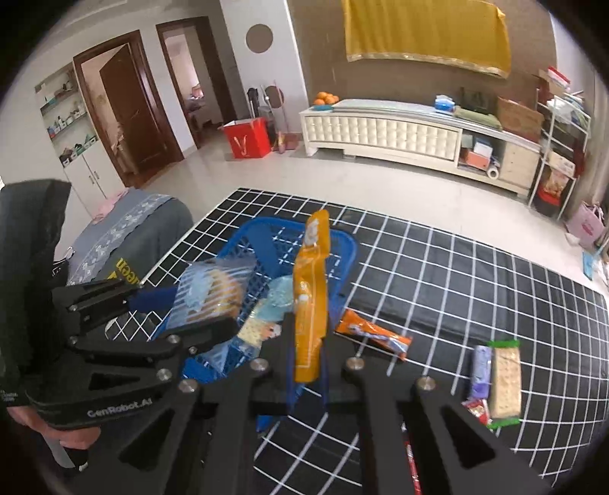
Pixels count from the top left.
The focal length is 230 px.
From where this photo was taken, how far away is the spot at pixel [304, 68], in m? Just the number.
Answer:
1.48
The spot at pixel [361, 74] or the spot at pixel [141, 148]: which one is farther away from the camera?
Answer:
spot at pixel [141, 148]
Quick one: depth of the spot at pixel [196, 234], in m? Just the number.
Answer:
0.56
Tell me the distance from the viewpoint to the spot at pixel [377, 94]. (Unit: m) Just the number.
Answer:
1.40
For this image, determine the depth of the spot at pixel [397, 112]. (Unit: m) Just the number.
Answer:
1.17
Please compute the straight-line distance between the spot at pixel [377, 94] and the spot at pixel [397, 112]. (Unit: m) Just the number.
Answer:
0.41
